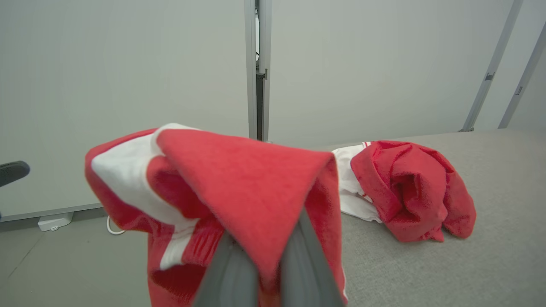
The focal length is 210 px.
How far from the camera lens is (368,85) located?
0.78m

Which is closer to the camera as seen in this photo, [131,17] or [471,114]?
[131,17]

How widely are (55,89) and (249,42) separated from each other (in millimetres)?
539

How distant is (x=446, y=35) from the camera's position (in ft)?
2.51

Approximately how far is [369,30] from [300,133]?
0.41 meters

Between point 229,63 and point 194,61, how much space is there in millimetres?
99

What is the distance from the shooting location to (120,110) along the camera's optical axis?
598 mm

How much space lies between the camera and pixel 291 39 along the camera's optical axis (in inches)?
24.99

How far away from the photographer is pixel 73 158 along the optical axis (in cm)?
61.9

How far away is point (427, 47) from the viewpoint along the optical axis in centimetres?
76.9

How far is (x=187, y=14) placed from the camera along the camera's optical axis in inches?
21.15

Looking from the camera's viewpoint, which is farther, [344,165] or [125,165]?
[344,165]

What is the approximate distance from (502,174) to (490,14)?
854 millimetres

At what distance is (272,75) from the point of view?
0.67 meters

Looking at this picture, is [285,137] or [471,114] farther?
[471,114]

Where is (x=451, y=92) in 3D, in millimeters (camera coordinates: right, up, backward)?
(812, 271, -912)

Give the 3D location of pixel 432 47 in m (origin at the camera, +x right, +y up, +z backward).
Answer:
(0.619, 0.404, -0.775)
